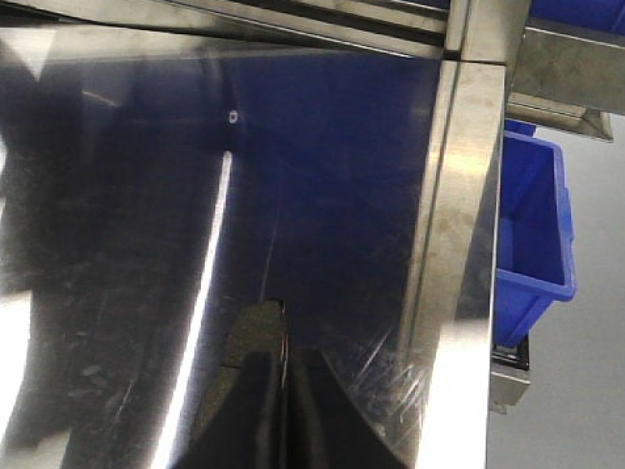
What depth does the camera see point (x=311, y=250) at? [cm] Estimated at 42.6 cm.
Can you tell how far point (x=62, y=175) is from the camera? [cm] Point (x=62, y=175) sits about 48.1 cm away.
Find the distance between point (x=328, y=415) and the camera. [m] Looks like 0.091 m.
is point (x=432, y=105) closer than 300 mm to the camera no
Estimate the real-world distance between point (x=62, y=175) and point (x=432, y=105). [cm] It's about 30.0 cm.
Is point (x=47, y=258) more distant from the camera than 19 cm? yes
